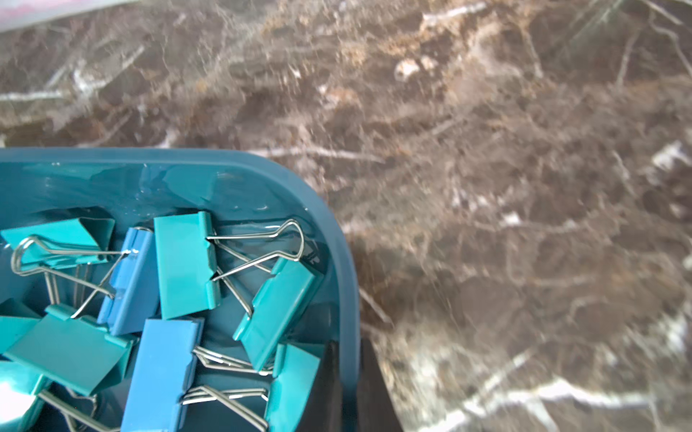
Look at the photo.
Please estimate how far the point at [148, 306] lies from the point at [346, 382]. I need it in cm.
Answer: Around 12.5 cm.
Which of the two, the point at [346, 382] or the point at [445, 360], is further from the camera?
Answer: The point at [445, 360].
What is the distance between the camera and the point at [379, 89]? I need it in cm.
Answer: Around 16.1 cm.
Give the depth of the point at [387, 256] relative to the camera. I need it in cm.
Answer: Around 14.4 cm.
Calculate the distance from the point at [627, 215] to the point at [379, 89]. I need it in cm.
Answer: Around 16.1 cm.
